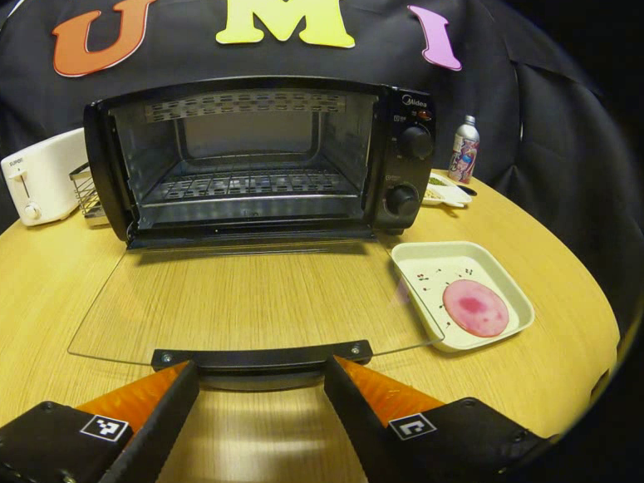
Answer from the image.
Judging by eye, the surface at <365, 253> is 0.273 meters from the camera.
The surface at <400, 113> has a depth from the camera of 0.201 meters.
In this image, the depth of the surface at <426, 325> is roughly 0.195 meters.
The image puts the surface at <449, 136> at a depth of 0.671 meters.
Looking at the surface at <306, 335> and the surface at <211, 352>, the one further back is the surface at <306, 335>.
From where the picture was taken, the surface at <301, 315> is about 0.195 meters away.
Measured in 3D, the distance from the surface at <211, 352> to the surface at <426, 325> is 0.163 meters.
